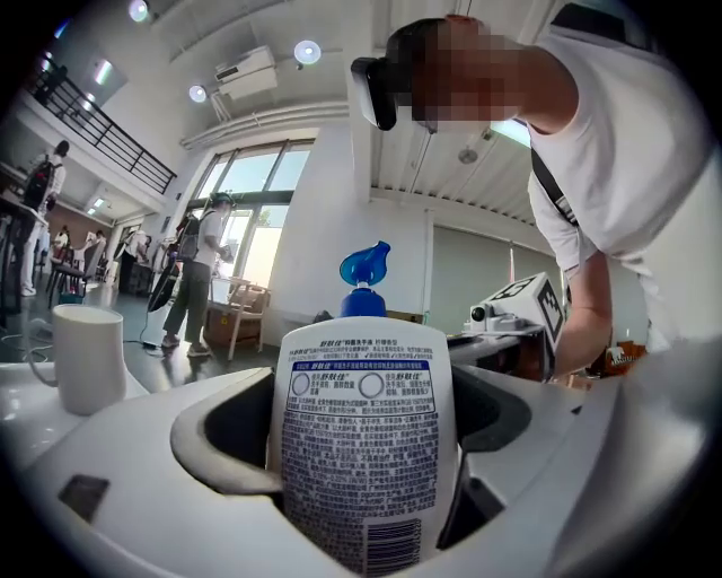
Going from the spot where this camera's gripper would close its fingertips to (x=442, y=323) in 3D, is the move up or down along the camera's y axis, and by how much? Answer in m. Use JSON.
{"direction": "down", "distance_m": 0.528}

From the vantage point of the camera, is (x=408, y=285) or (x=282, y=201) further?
(x=282, y=201)

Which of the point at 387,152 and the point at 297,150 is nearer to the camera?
the point at 387,152

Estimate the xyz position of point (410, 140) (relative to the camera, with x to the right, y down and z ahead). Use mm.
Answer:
(607, -1822, 1690)

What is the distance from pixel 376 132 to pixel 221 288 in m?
3.45

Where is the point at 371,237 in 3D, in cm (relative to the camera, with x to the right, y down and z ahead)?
(16.7, -78.5, 263.2)

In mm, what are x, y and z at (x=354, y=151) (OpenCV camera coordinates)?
(-75, -1615, 1721)

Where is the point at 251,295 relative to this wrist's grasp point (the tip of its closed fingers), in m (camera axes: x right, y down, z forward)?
(-1.527, 0.057, 2.010)

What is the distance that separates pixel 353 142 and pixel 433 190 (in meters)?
1.61

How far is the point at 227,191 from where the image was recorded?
10.565 ft

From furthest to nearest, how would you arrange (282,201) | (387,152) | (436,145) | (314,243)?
(282,201), (314,243), (387,152), (436,145)

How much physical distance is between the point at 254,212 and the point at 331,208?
177.3 cm

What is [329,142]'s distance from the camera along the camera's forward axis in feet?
9.81

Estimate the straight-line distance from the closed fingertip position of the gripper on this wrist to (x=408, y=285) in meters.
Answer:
2.53

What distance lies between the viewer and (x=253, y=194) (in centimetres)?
311.9

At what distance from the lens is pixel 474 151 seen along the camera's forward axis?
50.74 inches

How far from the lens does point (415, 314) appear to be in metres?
2.44

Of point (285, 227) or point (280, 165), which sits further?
point (280, 165)

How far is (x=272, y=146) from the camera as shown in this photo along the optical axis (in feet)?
11.39

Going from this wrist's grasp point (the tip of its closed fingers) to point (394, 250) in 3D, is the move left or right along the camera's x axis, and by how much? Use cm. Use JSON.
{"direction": "right", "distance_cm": 51.2}

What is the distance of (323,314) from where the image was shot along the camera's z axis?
222.8 cm

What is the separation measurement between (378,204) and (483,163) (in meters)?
1.72

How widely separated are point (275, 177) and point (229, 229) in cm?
155.1

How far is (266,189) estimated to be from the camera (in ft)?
10.37

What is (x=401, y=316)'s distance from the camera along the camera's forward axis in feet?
7.94

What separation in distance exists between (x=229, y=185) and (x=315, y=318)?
163.16 inches

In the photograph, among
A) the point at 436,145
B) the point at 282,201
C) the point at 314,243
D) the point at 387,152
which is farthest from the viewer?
the point at 282,201
